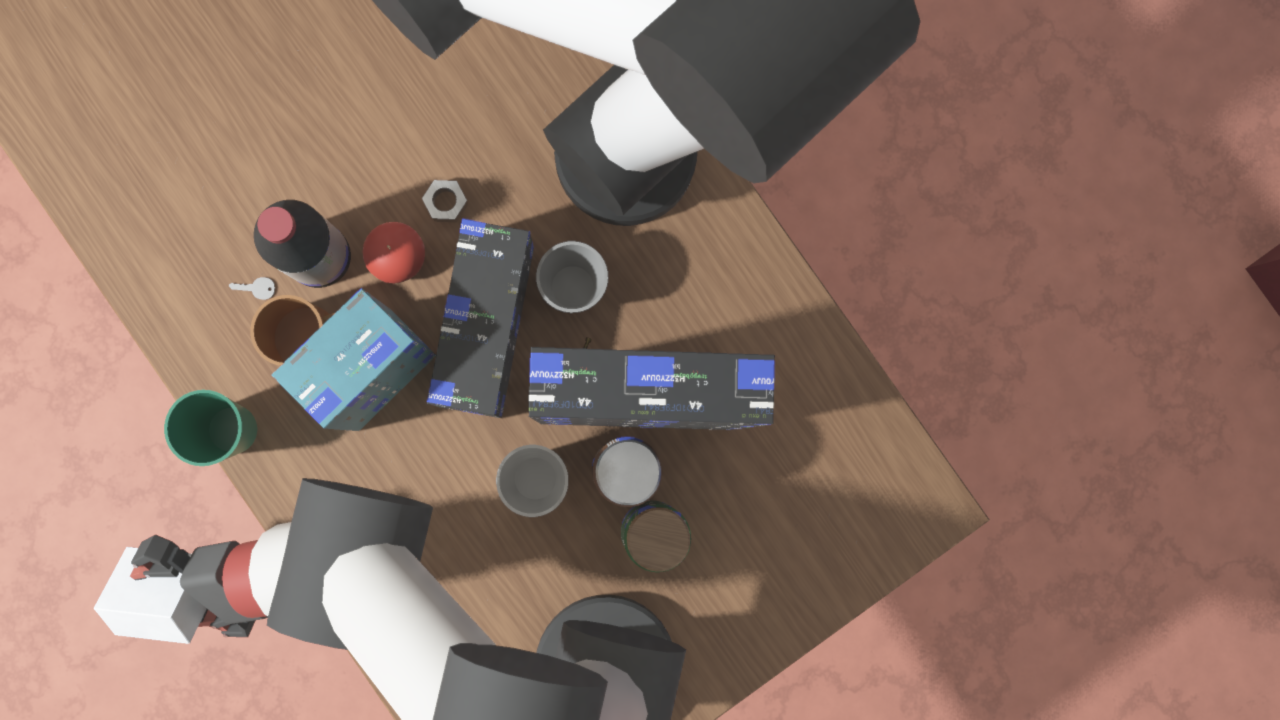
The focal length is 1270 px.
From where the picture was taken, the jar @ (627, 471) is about 4 feet away.
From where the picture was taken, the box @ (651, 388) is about 3 feet away.
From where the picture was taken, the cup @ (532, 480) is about 4 feet away.
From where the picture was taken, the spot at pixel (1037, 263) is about 7 feet away.
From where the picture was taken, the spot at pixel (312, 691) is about 7 feet away.
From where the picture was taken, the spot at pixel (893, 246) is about 7 feet away.
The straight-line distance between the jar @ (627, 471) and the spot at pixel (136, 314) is 2 feet.
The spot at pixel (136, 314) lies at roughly 4 feet from the camera.
